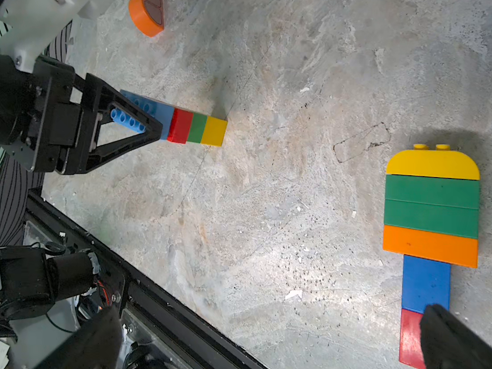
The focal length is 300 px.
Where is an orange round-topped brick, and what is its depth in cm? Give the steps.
Pixel: (145, 4)
Edges: (130, 13), (162, 10)
Size in the image = √((162 − 130)² + (13 − 10)²) = 32 px
Real size ≈ 4.8 cm
Depth = focal length × real size ÷ size in the image = 300 × 4.8 ÷ 32 = 45.0 cm
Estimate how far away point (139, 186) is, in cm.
47.2
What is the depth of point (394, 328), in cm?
26.5
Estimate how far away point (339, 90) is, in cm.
30.8
